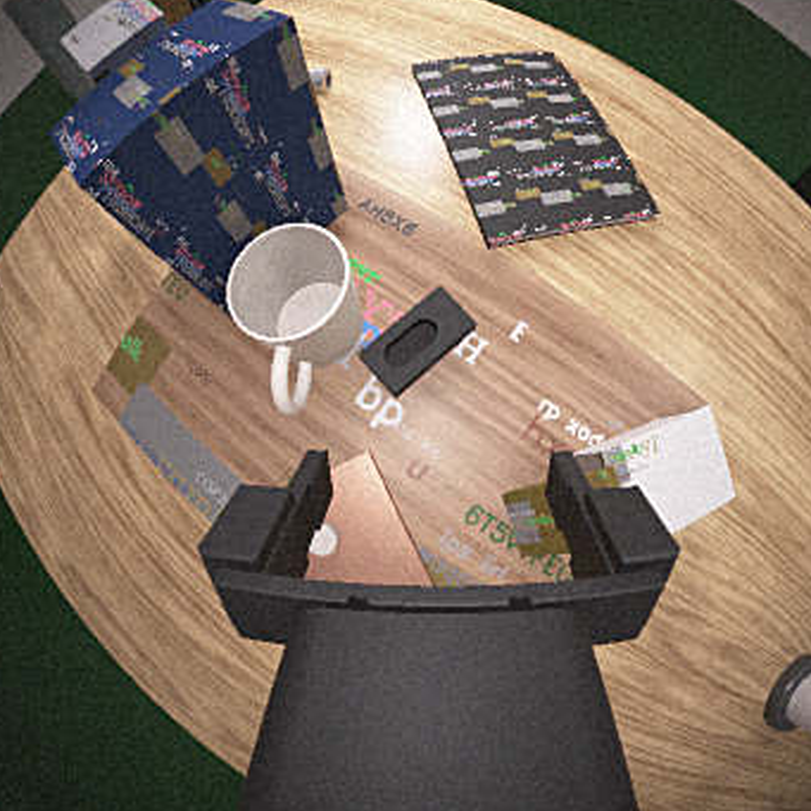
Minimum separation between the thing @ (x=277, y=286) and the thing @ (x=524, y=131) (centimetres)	10.9
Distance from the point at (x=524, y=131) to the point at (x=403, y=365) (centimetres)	24.9
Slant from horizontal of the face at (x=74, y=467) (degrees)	0
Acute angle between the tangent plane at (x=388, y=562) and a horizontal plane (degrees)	0
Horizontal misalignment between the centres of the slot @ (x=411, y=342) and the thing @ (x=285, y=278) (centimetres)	7.5
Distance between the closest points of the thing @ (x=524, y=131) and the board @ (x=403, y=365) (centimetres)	5.5
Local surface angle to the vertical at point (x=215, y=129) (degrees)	0
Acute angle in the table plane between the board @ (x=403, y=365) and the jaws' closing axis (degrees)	42
